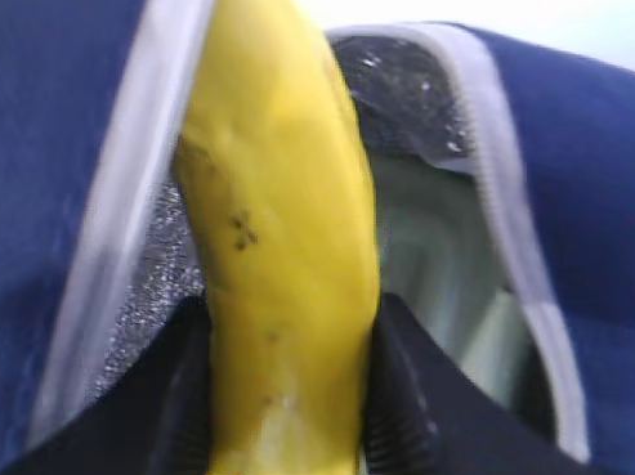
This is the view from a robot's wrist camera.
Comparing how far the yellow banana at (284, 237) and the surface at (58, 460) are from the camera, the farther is the yellow banana at (284, 237).
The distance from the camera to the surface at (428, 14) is 283 mm.
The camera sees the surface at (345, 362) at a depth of 99 mm.
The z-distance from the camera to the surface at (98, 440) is 73 mm.
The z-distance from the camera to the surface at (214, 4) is 84 mm.
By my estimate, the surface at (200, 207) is 95 mm from the camera.
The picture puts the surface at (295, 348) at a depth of 96 mm.
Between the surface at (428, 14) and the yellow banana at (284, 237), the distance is 221 mm.
